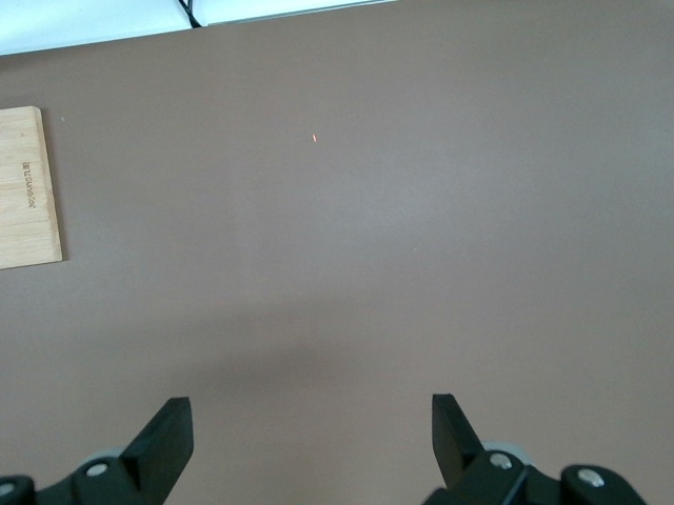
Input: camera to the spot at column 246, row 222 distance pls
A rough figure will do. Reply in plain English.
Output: Its depth is about 25 in.
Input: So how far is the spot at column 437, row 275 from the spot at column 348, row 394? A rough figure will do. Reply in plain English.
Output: They're about 9 in apart.
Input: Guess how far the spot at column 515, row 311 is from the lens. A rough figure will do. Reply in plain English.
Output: I'd say 25 in.
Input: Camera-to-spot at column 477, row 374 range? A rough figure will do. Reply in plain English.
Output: Depth: 25 in.
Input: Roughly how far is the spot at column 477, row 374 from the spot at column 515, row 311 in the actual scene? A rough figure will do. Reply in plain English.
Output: Around 4 in.
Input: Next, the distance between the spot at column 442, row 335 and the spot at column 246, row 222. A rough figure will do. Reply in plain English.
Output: Roughly 14 in in a straight line.
